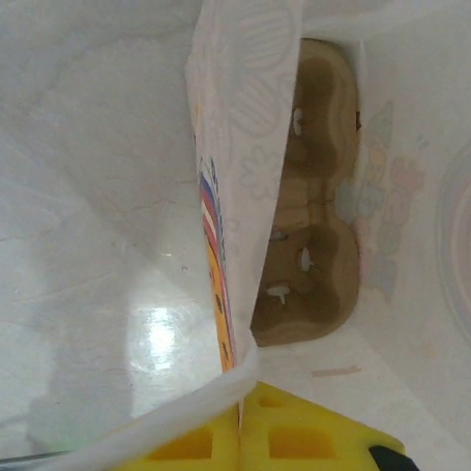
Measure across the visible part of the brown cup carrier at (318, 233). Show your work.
Actual size: about 13.8 cm
Opposite edges: (299, 341), (348, 65)
Apparent size = sqrt((348 - 299)^2 + (341 - 65)^2) = 280 px
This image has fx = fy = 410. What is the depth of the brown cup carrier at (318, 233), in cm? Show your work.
Depth = focal length * actual size / apparent size = 410 * 13.8 / 280 = 20.2 cm
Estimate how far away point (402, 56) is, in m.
0.177
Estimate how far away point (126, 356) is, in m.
0.362
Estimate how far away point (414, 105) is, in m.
0.178
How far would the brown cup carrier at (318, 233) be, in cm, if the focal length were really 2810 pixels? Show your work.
Depth = focal length * actual size / apparent size = 2810 * 13.8 / 280 = 138.5 cm
